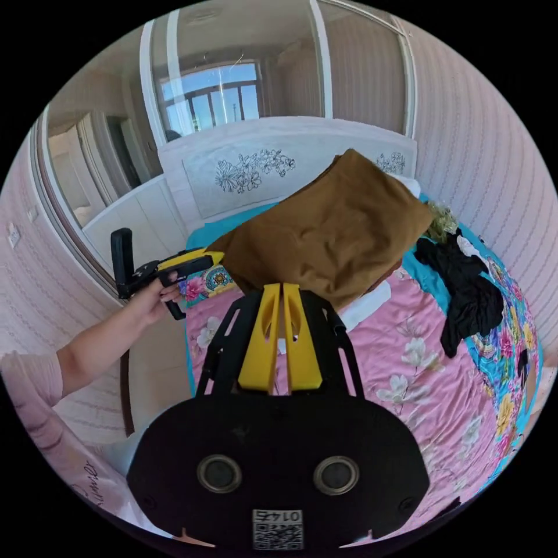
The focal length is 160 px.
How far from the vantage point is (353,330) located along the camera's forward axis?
0.427 meters

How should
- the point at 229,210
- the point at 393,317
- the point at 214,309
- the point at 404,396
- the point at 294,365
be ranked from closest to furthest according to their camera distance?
1. the point at 294,365
2. the point at 404,396
3. the point at 393,317
4. the point at 214,309
5. the point at 229,210

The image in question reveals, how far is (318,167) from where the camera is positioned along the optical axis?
814 mm

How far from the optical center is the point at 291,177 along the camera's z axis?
82.7 cm

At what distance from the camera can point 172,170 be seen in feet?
1.912

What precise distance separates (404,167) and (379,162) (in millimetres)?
357

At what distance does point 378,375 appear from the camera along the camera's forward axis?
34.3cm

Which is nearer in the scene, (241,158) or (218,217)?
(241,158)

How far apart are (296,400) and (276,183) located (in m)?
0.998

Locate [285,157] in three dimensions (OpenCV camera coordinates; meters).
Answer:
(0.032, -0.688, 0.732)

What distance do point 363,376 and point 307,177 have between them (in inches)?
39.68

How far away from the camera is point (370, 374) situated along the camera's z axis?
349 mm

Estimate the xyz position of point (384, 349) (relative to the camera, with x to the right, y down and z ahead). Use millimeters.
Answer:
(289, 178, 377)

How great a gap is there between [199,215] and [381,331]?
1.017 metres

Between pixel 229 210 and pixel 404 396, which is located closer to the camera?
pixel 404 396

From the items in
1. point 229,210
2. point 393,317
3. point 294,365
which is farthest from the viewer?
point 229,210

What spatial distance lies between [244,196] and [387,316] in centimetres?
89.2

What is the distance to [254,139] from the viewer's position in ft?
2.023

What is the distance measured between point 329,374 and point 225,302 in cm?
56.7

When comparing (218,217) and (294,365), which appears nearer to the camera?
(294,365)

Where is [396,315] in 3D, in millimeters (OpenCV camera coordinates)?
(362, 96, 428)

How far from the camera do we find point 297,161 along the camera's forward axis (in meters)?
0.760

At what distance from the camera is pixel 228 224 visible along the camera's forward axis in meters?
0.872
